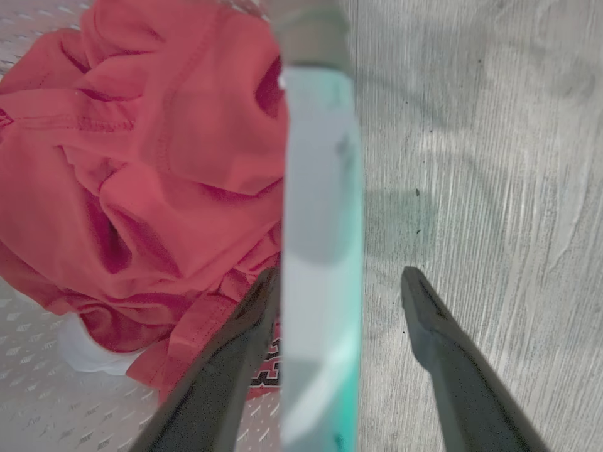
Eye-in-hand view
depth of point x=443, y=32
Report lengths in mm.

176 mm

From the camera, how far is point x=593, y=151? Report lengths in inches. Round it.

7 in

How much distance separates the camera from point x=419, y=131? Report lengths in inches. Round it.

8 in

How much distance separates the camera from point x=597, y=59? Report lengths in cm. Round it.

15 cm

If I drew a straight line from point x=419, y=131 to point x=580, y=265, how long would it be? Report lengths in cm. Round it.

14 cm

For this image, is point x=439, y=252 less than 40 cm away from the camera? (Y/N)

Y

